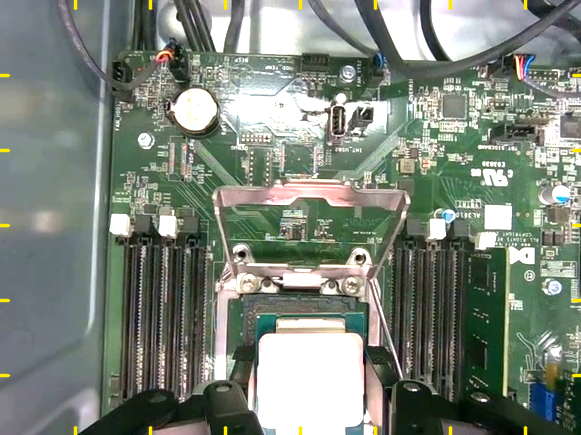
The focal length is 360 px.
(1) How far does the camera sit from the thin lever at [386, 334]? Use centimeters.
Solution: 16.8
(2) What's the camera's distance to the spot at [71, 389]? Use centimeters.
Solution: 14.8
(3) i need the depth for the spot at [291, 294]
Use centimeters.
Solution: 16.4
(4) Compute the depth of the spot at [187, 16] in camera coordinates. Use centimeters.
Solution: 18.1
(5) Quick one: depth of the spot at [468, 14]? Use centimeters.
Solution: 18.8
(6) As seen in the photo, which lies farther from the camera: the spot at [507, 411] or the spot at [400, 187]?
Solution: spot at [400, 187]
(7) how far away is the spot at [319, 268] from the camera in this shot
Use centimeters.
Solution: 16.7
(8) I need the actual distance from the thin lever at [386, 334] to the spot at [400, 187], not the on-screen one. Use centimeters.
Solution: 7.0
